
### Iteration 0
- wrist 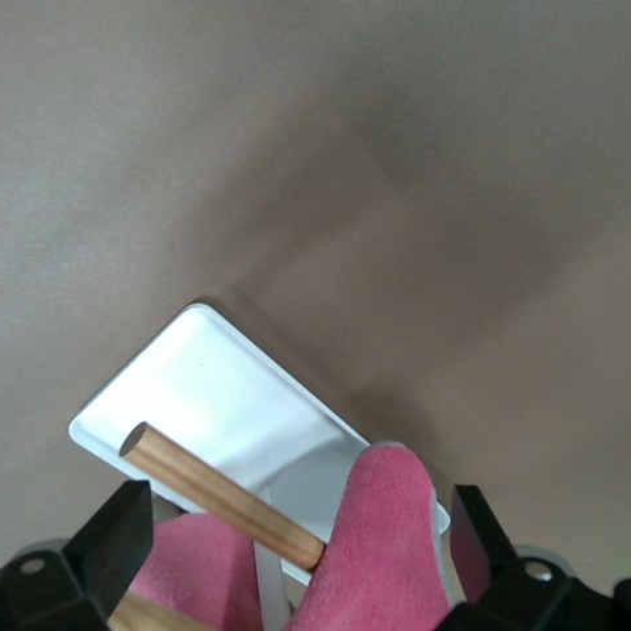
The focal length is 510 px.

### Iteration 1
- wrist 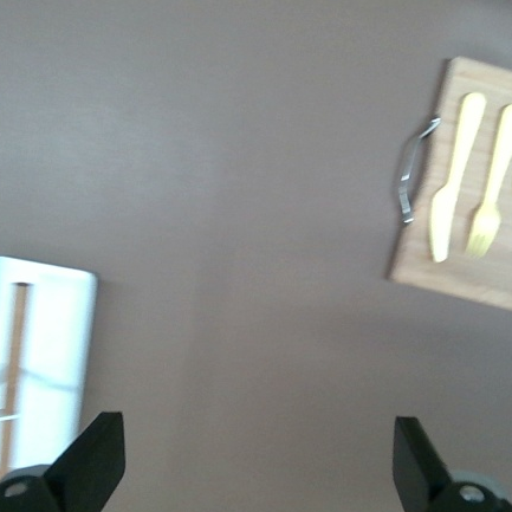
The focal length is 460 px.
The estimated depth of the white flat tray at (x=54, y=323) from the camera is 49 cm.
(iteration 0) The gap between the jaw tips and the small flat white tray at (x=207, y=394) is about 14 cm.
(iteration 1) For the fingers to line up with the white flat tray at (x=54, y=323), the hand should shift 24 cm to the left.
